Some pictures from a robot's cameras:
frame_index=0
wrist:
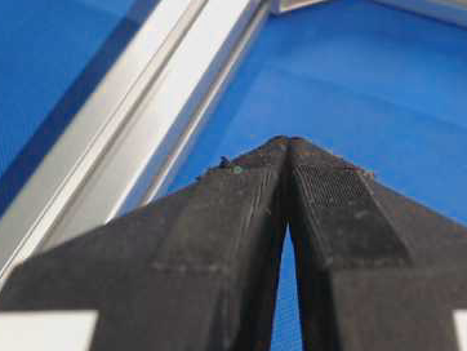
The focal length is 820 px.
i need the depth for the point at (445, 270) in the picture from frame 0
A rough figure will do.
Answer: Approximately 3 inches.
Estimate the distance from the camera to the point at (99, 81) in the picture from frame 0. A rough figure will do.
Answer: Estimated at 12 inches.
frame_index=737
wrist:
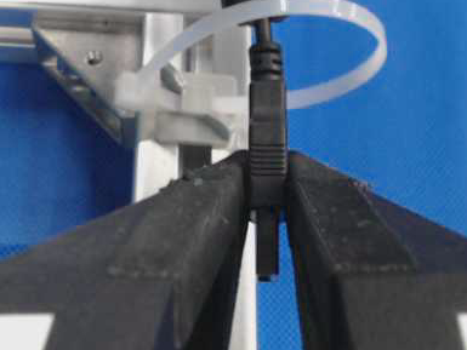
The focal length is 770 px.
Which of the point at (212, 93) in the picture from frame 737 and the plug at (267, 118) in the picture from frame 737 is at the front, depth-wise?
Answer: The plug at (267, 118) in the picture from frame 737 is nearer the lens.
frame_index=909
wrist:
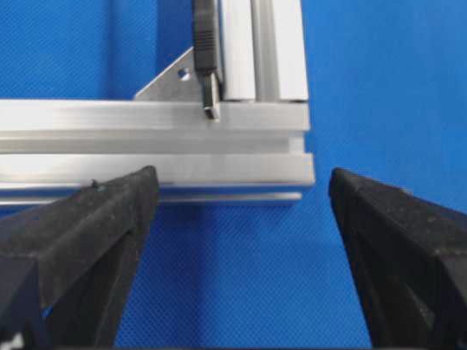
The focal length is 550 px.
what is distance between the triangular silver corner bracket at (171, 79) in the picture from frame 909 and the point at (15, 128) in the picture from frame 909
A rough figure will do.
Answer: roughly 2 inches
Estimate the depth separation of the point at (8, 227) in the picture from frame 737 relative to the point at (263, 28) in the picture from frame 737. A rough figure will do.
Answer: by 2 inches
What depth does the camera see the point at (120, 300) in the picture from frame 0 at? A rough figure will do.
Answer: About 3 inches.
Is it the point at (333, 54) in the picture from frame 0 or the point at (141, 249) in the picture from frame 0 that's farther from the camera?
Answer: My answer is the point at (333, 54) in the picture from frame 0.
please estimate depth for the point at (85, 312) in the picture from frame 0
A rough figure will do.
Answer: Close to 3 inches.
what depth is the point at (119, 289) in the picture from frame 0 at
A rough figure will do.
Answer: I'd estimate 3 inches.
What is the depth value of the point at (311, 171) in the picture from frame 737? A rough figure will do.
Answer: The point at (311, 171) in the picture from frame 737 sits about 5 inches away.
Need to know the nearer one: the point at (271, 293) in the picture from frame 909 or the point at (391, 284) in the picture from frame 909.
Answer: Going with the point at (391, 284) in the picture from frame 909.
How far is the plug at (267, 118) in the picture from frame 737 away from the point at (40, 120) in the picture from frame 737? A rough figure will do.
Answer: roughly 4 inches
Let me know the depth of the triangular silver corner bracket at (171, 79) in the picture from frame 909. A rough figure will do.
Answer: The camera is 8 inches from the triangular silver corner bracket at (171, 79) in the picture from frame 909.
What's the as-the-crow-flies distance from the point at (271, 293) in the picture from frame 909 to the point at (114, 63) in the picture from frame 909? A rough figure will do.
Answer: Around 4 inches.
